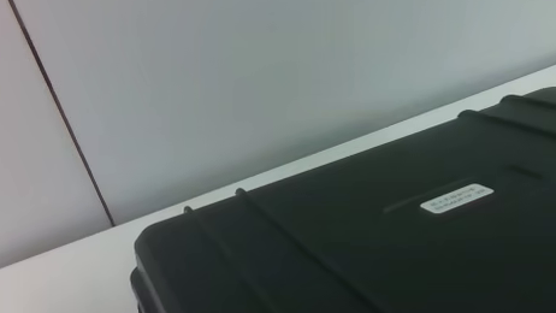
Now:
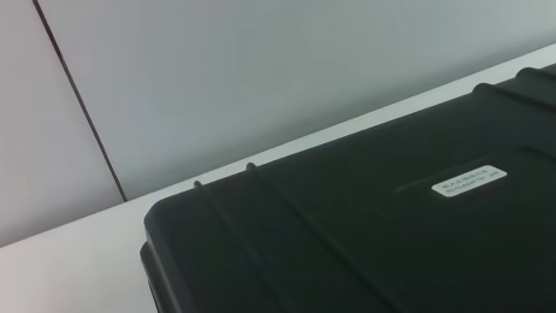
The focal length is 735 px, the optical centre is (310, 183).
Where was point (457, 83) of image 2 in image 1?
[442, 110]
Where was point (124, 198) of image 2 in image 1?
[112, 222]
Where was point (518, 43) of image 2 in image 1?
[501, 71]
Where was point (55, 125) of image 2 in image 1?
[45, 152]
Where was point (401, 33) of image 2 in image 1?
[385, 61]
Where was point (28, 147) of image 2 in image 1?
[17, 173]
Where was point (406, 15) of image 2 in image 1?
[390, 43]
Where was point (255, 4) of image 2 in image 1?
[241, 34]
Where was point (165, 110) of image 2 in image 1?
[153, 136]
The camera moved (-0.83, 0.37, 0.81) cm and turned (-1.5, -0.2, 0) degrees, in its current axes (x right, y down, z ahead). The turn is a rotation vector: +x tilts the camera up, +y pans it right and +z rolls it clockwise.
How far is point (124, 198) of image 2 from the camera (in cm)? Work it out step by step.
Match in image 1: (112, 222)
Lens distortion: small
Corrected for the turn = (112, 222) rotated by (1.5, 0.2, 0) degrees = (115, 203)
Shift in x = 115 - 124 = -9 px, too small to triangulate
Depth ≈ 53.0 cm
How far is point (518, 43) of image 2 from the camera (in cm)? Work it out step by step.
Match in image 1: (501, 71)
Lens distortion: small
Corrected for the turn = (501, 71) rotated by (1.5, 0.2, 0) degrees = (505, 51)
Shift in x = 505 - 518 = -13 px
Pixels from centre = 505 - 310 = 195 px
Depth = (focal length × move right - pixels from centre × move ahead) / shift = (735 × (-0.83) - 195 × 0.81) / (-13) = (-610.05 - 157.95) / (-13) = -768 / (-13) = 59.1 cm
